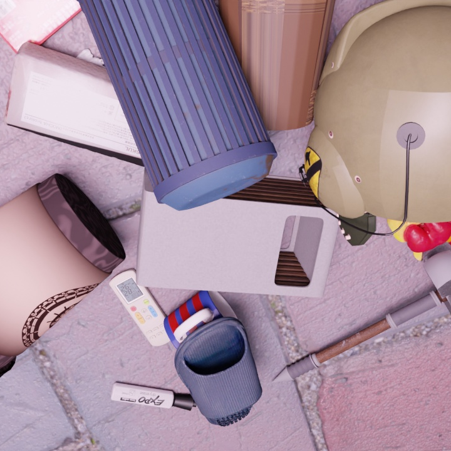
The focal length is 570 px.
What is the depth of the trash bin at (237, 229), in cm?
71.0
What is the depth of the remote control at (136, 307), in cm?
79.0
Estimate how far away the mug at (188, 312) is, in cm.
76.1
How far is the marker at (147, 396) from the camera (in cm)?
84.4
